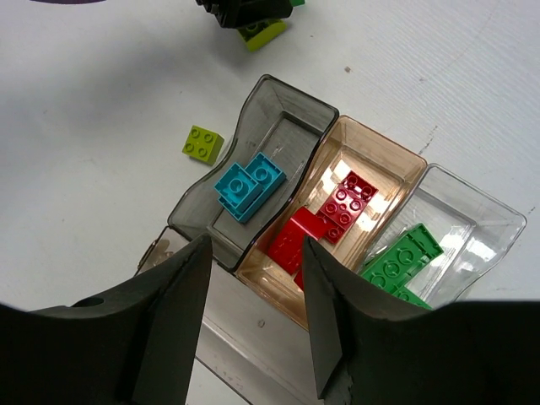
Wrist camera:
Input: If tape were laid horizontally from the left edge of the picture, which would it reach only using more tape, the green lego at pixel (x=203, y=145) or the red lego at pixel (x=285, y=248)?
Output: the red lego
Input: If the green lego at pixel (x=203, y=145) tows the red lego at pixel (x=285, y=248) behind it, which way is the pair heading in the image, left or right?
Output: left
